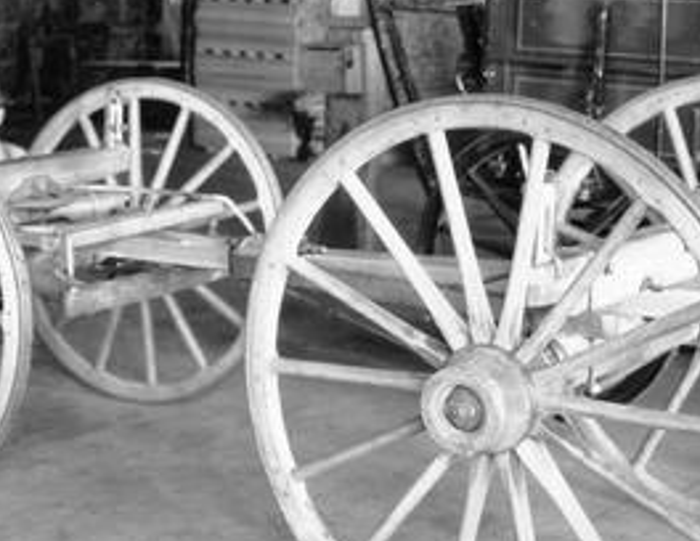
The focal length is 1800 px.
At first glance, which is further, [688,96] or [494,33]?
[494,33]

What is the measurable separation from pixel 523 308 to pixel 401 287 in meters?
0.47

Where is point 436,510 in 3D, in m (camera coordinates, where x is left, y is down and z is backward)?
(-0.24, 0.69, -5.23)

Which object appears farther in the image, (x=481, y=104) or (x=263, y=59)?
(x=263, y=59)

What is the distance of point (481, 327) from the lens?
386cm

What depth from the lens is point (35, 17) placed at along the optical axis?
684 inches

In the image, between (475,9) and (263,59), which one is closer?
(475,9)

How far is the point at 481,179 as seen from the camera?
737 cm

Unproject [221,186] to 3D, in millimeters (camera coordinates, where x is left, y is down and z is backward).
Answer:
(857, -556, -11988)

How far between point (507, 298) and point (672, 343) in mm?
386

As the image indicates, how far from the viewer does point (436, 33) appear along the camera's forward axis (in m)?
16.4

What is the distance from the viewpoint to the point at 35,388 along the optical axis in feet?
21.3

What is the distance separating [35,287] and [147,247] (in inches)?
13.3

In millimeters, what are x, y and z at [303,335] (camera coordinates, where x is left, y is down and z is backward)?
(199, 277, -7717)

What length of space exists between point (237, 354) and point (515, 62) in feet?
7.51

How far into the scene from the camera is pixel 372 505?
5.28m

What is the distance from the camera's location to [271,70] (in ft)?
48.7

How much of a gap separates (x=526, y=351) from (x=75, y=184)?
2.52 m

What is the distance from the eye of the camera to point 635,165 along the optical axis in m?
3.53

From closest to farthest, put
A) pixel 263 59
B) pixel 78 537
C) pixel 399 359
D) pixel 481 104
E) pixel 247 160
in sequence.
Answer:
pixel 481 104 < pixel 78 537 < pixel 247 160 < pixel 399 359 < pixel 263 59

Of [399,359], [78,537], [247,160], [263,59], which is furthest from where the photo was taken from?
[263,59]

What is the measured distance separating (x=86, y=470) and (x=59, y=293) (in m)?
0.68

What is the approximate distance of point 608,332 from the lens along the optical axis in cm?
424
